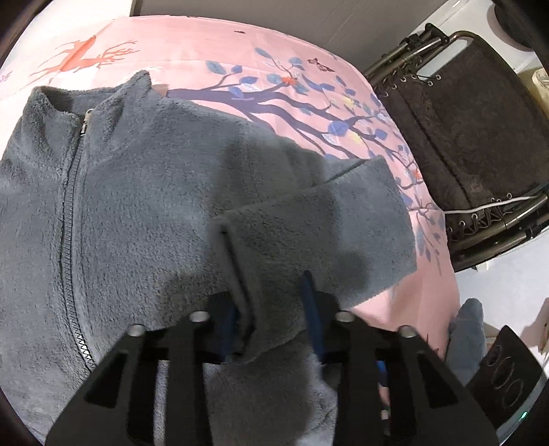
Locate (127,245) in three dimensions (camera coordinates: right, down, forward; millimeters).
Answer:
(-86, 11, 104)

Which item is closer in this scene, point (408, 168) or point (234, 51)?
point (234, 51)

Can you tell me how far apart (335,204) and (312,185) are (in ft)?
0.111

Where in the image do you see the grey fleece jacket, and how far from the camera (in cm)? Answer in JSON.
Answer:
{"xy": [130, 192], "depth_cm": 11.3}

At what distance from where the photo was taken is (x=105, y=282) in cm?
8.9

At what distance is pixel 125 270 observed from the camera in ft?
0.321

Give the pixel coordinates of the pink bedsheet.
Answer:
(212, 47)

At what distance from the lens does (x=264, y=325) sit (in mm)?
108

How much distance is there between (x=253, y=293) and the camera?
110 millimetres

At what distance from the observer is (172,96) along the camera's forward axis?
0.180m

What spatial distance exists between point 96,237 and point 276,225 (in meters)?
0.115

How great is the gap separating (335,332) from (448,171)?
20.57 inches

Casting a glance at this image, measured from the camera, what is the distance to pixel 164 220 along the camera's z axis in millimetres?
119

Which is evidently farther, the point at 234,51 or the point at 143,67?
the point at 234,51

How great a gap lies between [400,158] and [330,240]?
1.051 feet

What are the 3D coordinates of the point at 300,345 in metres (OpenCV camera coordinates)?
(0.019, 0.084, 0.130)

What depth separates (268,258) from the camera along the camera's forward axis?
12.3 centimetres

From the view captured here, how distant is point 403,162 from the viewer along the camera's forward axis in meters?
0.347
